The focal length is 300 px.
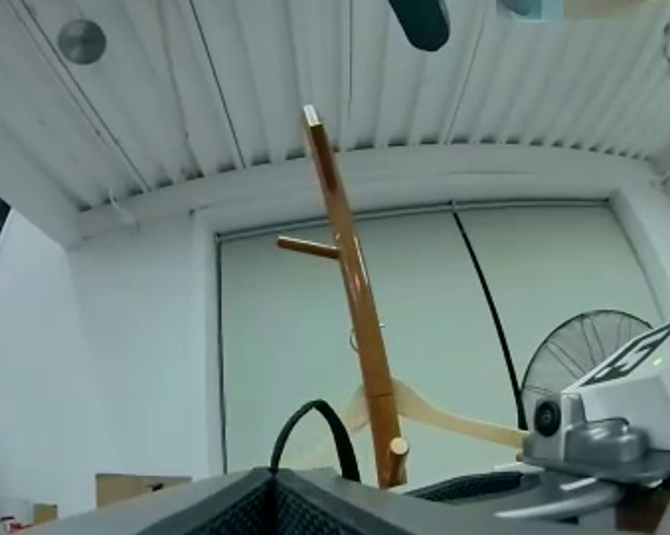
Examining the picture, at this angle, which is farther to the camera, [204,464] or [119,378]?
[119,378]

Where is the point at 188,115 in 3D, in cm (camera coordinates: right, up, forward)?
(-77.1, 89.2, 151.2)

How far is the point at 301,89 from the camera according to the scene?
5.123 feet

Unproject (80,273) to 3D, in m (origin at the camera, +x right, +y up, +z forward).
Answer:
(-1.732, 0.036, 1.611)

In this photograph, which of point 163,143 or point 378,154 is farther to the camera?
point 378,154

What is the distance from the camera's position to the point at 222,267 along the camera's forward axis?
6.136 feet

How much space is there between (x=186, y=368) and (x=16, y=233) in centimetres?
228.1

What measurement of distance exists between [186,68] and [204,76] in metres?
0.099

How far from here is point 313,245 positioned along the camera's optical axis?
40.0 cm

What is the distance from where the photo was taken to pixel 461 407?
1.492 metres

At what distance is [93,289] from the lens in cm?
155.8

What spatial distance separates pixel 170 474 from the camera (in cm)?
106.9

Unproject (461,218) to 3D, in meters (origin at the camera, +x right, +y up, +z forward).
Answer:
(0.886, 0.359, 2.132)

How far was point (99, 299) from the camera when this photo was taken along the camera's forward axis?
5.013 feet

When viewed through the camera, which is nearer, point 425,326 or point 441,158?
point 425,326

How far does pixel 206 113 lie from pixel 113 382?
1621 mm

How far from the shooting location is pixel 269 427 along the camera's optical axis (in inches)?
54.75

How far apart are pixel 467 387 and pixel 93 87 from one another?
255.1 cm

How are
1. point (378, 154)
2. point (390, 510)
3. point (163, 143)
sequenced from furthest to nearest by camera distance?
1. point (378, 154)
2. point (163, 143)
3. point (390, 510)

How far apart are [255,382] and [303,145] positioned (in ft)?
4.928

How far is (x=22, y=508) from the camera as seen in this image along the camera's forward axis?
29.69 inches

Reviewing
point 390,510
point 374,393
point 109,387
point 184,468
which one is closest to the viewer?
point 390,510

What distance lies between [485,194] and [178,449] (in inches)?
99.89
